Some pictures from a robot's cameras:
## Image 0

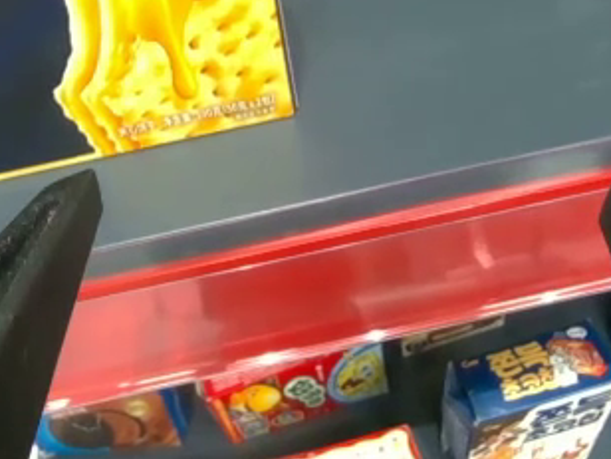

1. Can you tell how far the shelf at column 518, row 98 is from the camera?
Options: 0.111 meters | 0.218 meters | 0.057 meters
0.218 meters
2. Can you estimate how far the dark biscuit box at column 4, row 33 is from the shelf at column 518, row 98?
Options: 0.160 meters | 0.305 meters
0.160 meters
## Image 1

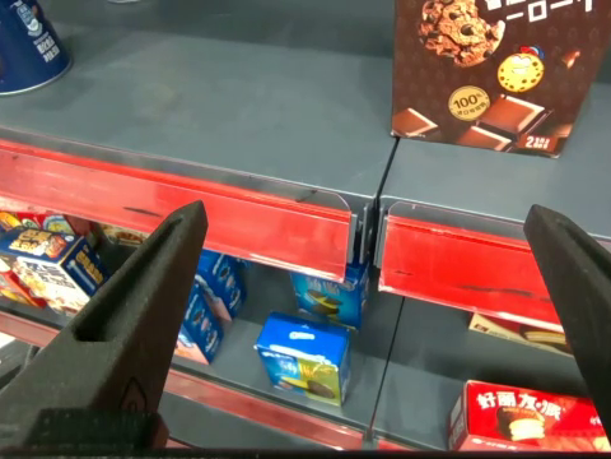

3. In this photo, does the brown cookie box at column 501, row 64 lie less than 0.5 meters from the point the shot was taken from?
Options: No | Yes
Yes
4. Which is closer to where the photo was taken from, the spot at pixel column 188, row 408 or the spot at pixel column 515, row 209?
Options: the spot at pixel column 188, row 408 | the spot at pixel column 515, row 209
the spot at pixel column 515, row 209
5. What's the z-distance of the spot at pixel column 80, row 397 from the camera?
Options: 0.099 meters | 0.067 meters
0.067 meters
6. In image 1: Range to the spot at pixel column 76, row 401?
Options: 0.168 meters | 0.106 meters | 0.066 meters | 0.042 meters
0.066 meters
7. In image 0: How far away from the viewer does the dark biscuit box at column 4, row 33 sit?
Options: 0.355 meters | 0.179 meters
0.179 meters
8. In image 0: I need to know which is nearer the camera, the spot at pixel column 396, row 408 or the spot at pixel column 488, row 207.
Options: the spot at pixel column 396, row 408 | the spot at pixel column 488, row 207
the spot at pixel column 488, row 207
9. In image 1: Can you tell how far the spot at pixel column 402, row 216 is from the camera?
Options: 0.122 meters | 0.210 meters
0.210 meters
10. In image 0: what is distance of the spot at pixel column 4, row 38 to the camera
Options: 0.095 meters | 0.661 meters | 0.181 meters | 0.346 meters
0.181 meters
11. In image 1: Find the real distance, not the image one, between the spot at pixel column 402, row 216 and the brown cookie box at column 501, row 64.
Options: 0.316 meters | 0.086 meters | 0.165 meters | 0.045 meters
0.086 meters
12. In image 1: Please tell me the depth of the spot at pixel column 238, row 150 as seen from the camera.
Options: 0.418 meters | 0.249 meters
0.249 meters
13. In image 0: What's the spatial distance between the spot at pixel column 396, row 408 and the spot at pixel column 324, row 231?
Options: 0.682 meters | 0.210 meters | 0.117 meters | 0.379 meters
0.379 meters
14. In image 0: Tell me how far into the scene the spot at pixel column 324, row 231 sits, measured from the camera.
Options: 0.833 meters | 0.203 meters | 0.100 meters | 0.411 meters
0.203 meters
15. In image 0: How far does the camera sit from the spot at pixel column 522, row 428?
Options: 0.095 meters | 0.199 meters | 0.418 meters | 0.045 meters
0.418 meters
